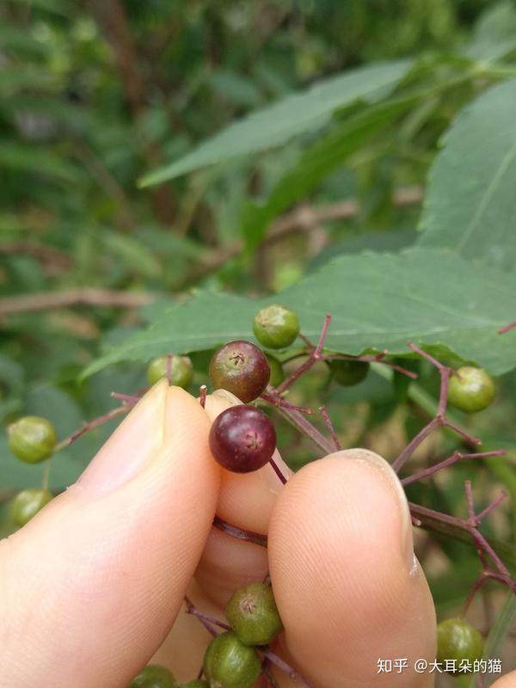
camera range to the green unripe berry at (254, 614) - 0.093 m.
camera range to the green leaf at (287, 117) - 0.149 m.
camera-to-purple stem at (449, 463) distance - 0.094 m.
